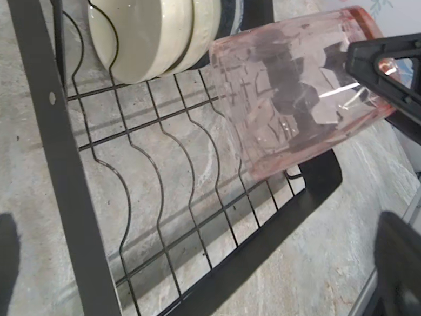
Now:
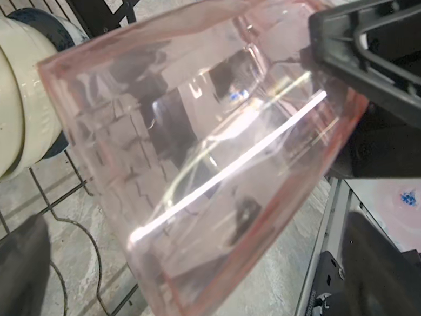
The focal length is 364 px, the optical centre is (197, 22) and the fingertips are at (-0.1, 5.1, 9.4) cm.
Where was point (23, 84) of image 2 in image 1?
[196, 2]
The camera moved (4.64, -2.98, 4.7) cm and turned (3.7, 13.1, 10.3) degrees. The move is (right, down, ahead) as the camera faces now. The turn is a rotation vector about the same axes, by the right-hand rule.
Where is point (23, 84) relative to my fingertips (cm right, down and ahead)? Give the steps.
Match in image 1: (196, 2)
Lens distortion: small
With the camera's turn undone = (196, 2) rotated by (-3.7, -13.1, -10.3) degrees = (110, 33)
Shift in x = 110 - 23 = 87 px
Pixels from centre = 110 - 197 = -87 px
Depth = (focal length * move right - pixels from centre * move ahead) / shift = (364 * 4.64 - (-87) * 4.7) / 87 = (1688.96 - (-408.9)) / 87 = 2097.86 / 87 = 24.1 cm
Right of the camera: about -11.5 cm
Down from the camera: about 3.8 cm
From the fingertips = (right, down, depth) - fingertips = (-11.5, 3.8, 24.1) - (-0.1, 5.1, 9.4) = (-11.4, -1.3, 14.7) cm
If I closed now, would that point be between the fingertips? no
